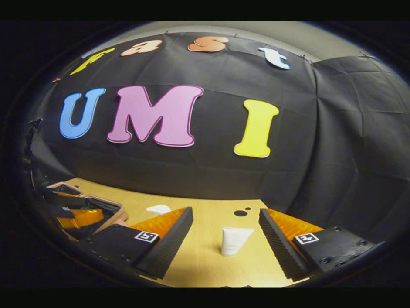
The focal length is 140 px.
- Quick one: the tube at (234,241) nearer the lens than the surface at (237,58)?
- yes
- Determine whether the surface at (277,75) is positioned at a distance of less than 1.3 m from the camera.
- yes
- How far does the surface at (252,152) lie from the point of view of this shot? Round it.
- I'd estimate 0.56 m.
